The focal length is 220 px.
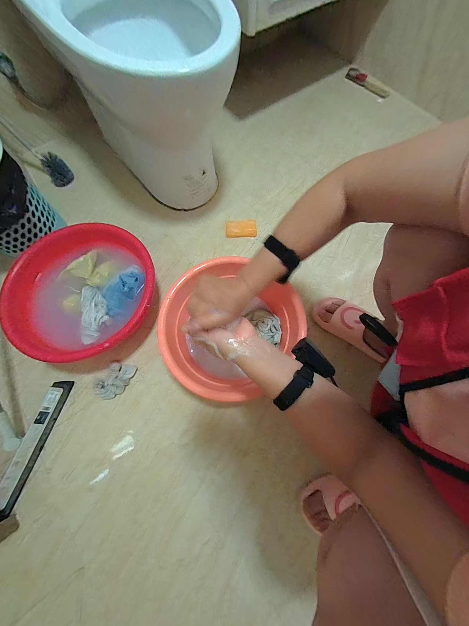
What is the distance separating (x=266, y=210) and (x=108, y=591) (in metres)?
1.051

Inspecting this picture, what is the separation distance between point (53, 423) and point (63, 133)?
1.003 metres

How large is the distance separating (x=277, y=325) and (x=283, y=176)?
575 millimetres

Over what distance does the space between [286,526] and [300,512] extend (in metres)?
0.046

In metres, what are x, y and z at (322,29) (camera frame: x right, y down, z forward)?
(0.331, -1.066, 0.815)

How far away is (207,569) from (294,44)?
1.700m

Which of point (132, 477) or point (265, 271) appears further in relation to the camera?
point (132, 477)

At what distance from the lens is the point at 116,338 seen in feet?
1.618

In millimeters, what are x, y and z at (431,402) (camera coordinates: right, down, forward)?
(195, 88, 215)

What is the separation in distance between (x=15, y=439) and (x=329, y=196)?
807 mm

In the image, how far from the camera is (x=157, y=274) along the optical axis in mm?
684

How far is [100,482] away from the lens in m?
0.505

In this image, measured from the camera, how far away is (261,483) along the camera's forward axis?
1.690 feet

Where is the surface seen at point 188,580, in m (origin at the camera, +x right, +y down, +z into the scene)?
(-0.095, 0.558, 0.453)

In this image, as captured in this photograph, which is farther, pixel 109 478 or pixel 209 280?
pixel 109 478

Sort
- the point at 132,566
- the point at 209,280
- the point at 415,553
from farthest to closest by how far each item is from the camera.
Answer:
the point at 132,566 > the point at 209,280 > the point at 415,553

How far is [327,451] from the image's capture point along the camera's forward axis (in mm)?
273

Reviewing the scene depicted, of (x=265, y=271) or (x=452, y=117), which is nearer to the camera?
(x=265, y=271)

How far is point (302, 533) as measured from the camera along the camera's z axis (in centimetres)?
47.7

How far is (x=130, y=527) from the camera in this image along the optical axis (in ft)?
1.596

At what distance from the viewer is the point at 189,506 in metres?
0.500

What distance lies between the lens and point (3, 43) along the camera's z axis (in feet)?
2.058

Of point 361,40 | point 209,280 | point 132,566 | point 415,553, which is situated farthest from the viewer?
point 361,40
